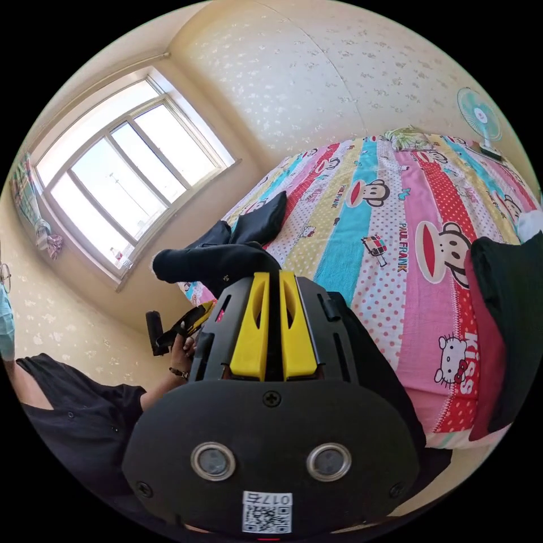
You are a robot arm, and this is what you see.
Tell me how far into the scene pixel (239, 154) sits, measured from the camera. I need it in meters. ~1.526 m.
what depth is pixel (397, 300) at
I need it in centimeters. ~26.1 cm.
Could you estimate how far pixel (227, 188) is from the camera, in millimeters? ~1531 mm.
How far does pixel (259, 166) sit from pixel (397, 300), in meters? ~2.097 m.
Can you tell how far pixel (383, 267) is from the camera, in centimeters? ~32.4 cm.
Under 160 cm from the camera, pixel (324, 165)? Yes.
